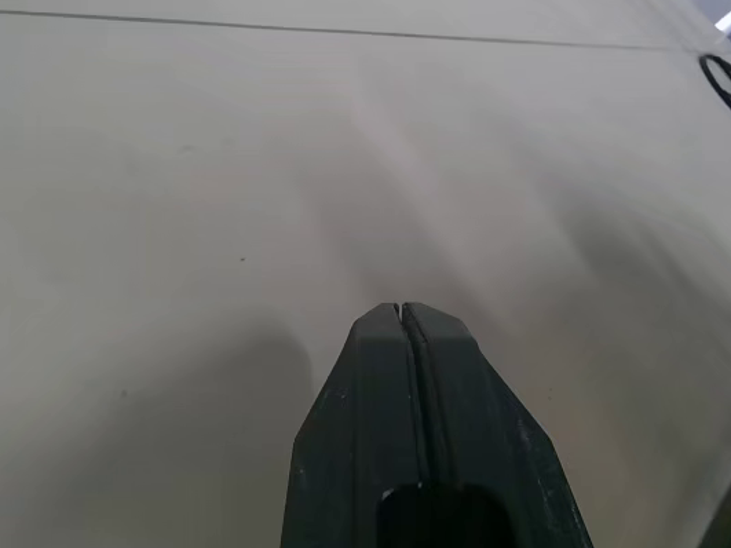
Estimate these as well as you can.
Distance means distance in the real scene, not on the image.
Question: What's the length of the vector from the point at [410, 244] to the point at [98, 486]?
Answer: 0.095m

Question: What's nearer the camera in this picture, the point at [415, 422] or the point at [410, 244]?
Answer: The point at [415, 422]

Question: How far is the point at [292, 189] from me, looking through this camera?
Answer: 0.138m

Question: Camera distance of the point at [662, 36]?
Answer: 0.441m

Question: does the camera sit more than 0.06m from the point at [119, 273]
Write 1 for yes and 0 for no.
Answer: 1

Question: From the camera's point of view, which is nearer: the point at [361, 70] or the point at [98, 486]?
Answer: The point at [98, 486]

